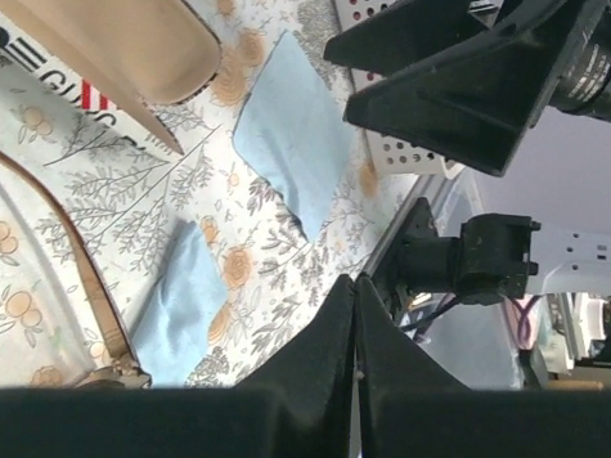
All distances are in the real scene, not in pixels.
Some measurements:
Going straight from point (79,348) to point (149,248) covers seventy-one millimetres.
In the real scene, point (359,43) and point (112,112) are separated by one hundred forty-three millimetres, point to point.
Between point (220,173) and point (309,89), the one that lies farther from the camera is point (309,89).
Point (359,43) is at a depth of three hundred twenty-two millimetres.
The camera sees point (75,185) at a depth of three hundred twelve millimetres.
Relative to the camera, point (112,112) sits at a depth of two hundred seventy-five millimetres.
